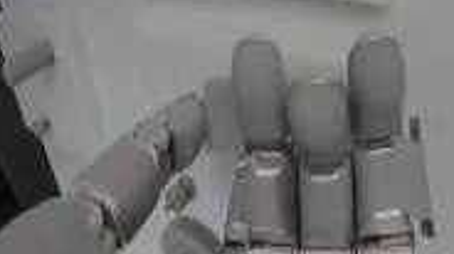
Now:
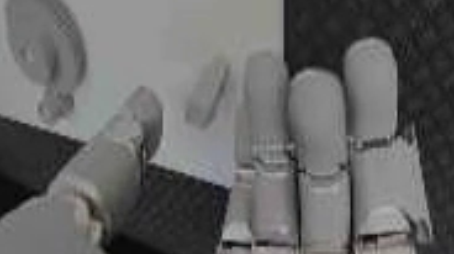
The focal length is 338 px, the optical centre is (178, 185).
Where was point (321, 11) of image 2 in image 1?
out of view
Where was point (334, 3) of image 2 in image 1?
out of view
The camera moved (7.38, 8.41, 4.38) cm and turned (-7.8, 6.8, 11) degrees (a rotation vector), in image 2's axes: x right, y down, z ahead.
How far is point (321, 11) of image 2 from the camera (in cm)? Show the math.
Match in image 1: out of view, so can't triangulate
Depth ≈ 11.4 cm
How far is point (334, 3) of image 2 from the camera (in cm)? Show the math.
Match in image 1: out of view, so can't triangulate
Depth ≈ 11.0 cm
